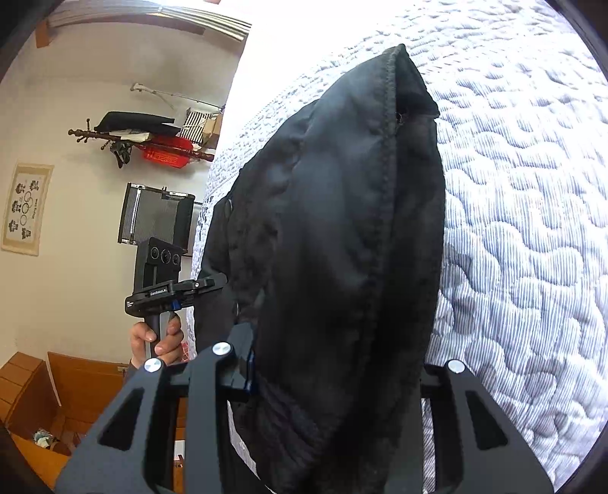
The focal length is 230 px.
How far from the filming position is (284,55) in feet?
1.511

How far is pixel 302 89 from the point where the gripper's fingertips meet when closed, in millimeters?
389

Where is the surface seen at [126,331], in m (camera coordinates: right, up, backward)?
(-1.741, -0.806, -1.667)

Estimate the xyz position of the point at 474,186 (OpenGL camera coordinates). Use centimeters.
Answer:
(11.4, 4.2, -12.2)

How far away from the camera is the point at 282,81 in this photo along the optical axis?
433 millimetres

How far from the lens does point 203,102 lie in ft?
6.838

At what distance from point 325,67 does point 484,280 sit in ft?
1.239

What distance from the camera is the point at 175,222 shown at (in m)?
1.758

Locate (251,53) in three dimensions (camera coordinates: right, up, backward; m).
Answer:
(-0.228, 0.827, -0.708)

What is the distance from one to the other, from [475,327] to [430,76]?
21.5 cm

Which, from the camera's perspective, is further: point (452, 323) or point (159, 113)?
point (159, 113)

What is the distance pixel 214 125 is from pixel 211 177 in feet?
5.774

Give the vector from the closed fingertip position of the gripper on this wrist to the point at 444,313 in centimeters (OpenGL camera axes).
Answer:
(9.0, -0.6, 0.0)

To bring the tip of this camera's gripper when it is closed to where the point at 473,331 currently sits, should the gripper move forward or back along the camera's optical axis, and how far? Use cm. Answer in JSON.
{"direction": "back", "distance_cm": 2.0}

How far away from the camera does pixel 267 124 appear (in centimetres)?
43.8

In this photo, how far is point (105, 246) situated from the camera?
61.38 inches

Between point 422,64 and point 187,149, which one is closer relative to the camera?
point 422,64

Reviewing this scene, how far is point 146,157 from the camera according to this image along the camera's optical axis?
165.7 centimetres

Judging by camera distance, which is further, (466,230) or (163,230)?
(163,230)

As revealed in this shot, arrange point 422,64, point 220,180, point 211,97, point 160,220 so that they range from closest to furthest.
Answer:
point 422,64 → point 220,180 → point 160,220 → point 211,97

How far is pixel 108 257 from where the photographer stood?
1.581 meters

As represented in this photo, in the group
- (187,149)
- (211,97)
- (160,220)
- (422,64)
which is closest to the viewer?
(422,64)

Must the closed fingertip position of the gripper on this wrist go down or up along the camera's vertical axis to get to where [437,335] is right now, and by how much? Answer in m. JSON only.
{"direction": "down", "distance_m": 0.021}

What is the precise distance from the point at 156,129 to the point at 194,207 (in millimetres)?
847

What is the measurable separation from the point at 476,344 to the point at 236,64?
2515 mm

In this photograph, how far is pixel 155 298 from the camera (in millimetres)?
285

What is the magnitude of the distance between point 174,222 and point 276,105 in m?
1.714
